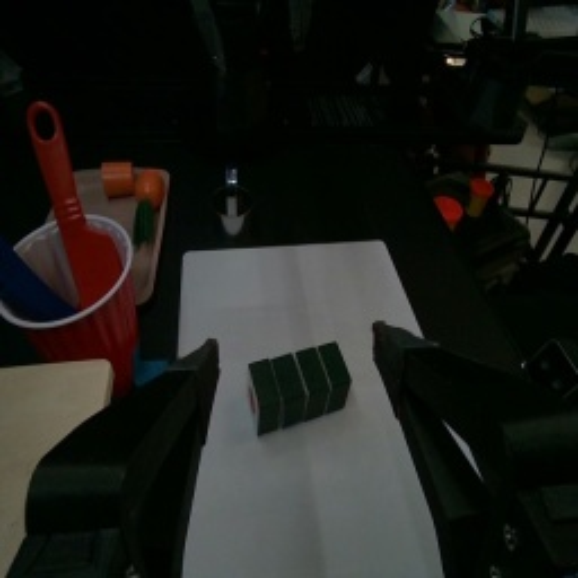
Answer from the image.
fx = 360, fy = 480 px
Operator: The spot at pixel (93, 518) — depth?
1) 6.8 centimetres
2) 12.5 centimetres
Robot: 1
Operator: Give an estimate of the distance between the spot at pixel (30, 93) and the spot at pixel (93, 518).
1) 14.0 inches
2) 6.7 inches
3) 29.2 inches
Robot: 3
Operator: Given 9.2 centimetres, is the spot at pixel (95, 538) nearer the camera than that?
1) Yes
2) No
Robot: 1
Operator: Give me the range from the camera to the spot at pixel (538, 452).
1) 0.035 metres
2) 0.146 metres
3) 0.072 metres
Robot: 3
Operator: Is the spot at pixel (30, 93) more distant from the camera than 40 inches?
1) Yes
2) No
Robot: 2
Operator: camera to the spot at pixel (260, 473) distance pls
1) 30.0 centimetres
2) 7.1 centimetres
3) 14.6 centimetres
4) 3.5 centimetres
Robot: 1
